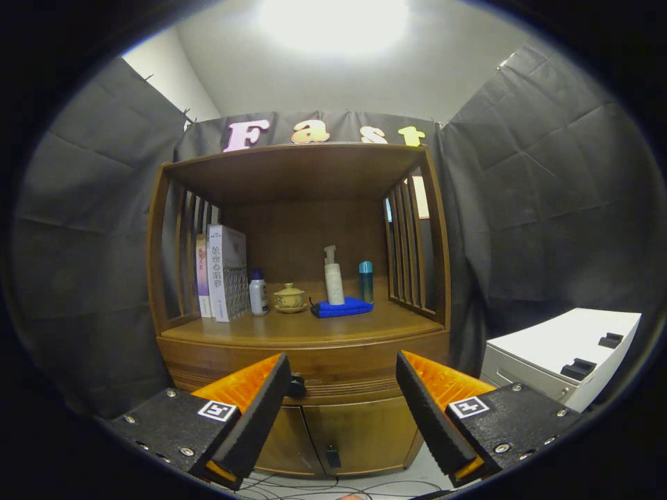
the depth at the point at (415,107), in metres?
Estimated at 1.869 metres.
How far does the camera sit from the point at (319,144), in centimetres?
Around 37.8 centimetres.
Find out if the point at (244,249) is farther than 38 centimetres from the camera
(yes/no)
yes
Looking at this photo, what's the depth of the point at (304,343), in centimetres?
I'd estimate 33.2 centimetres.
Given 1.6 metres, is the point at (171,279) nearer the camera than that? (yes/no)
yes
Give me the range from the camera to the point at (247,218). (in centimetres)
The point at (247,218) sits about 69.7 centimetres away.
